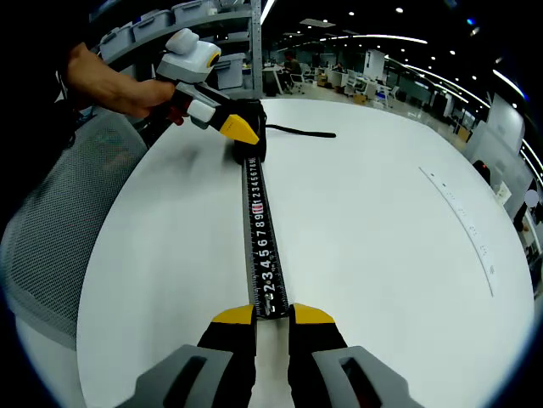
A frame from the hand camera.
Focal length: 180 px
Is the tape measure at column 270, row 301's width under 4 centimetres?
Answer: yep
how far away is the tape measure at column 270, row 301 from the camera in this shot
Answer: 0.112 metres
